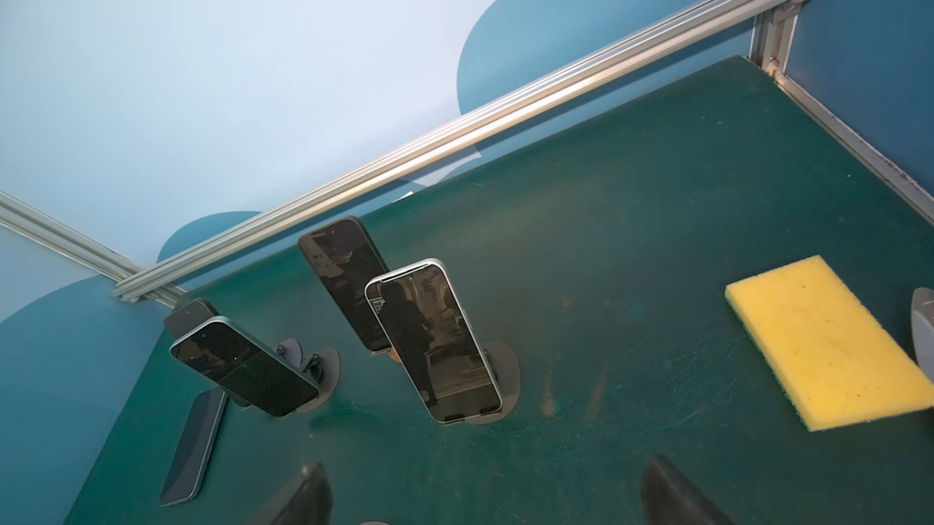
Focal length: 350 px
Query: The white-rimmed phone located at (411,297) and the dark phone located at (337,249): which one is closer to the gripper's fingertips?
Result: white-rimmed phone
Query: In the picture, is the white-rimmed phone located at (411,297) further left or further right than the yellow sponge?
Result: left
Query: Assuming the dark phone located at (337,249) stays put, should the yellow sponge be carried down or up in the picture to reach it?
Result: up
